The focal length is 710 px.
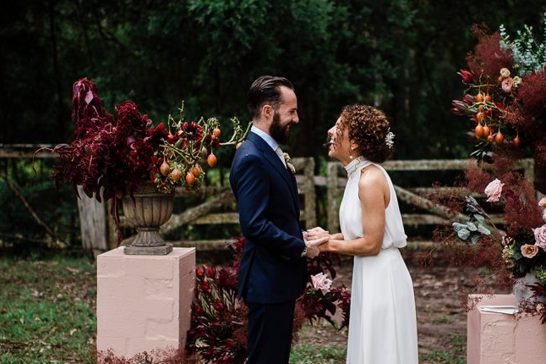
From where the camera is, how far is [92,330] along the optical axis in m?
6.87

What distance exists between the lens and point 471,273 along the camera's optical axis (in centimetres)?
946

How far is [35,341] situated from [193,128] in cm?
303

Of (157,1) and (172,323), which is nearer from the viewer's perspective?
(172,323)

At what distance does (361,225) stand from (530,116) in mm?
1288

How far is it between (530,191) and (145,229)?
2.41m

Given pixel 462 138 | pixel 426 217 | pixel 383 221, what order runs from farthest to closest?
pixel 462 138 > pixel 426 217 > pixel 383 221

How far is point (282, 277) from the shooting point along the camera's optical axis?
405 centimetres

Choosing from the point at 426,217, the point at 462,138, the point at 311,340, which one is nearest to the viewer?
the point at 311,340

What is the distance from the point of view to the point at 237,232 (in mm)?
11398

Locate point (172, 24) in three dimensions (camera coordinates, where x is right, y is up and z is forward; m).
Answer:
(-1.36, 2.14, 9.76)

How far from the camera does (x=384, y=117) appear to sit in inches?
165

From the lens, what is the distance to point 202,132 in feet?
15.1

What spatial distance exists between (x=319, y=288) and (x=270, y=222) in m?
1.04

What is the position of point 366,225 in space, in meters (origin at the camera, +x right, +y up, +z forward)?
(0.54, -0.25, 4.02)

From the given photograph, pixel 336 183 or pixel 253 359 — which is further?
pixel 336 183

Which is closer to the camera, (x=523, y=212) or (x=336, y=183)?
(x=523, y=212)

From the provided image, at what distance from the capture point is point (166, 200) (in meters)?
4.55

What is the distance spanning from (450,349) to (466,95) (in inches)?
114

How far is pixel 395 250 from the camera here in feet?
13.6

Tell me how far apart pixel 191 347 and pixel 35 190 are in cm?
677

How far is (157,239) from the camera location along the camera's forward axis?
461cm

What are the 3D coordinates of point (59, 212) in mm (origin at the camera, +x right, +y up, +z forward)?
(-3138, -446, 10591)
